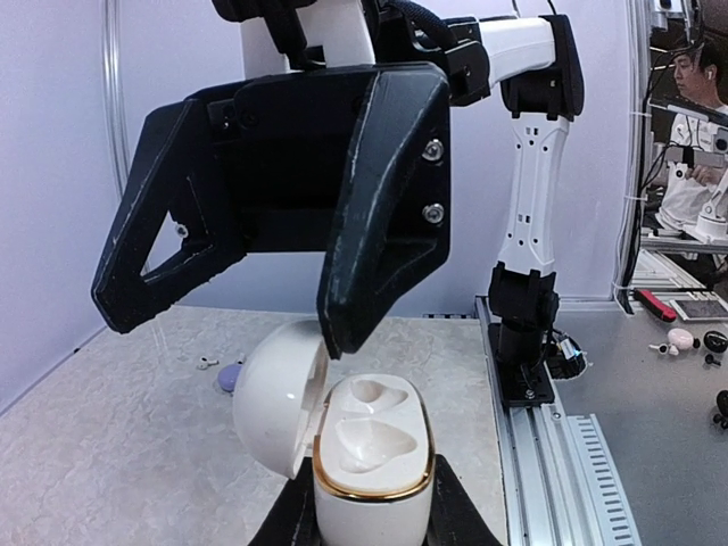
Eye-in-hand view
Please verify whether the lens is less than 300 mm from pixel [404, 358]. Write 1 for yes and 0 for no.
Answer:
0
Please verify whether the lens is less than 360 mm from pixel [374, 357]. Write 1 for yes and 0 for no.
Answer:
0
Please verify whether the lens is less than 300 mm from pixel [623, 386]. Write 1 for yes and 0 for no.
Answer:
0
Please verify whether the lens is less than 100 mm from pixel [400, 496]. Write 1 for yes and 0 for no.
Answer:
1
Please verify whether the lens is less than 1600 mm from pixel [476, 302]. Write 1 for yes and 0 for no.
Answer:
1
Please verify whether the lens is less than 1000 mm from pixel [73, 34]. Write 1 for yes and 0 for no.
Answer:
1
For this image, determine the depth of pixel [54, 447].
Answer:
Approximately 380 mm
